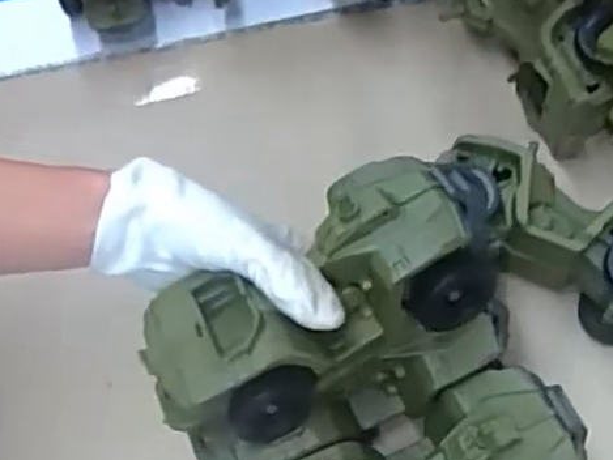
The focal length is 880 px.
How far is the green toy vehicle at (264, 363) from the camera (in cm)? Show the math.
Endpoints: (158, 395), (501, 200)
Actual span ≈ 20.7 cm
Span in pixels = sqrt((501 - 158)^2 + (395 - 200)^2) = 395 px
Depth = focal length * actual span / span in pixels = 880 * 20.7 / 395 = 46.1 cm
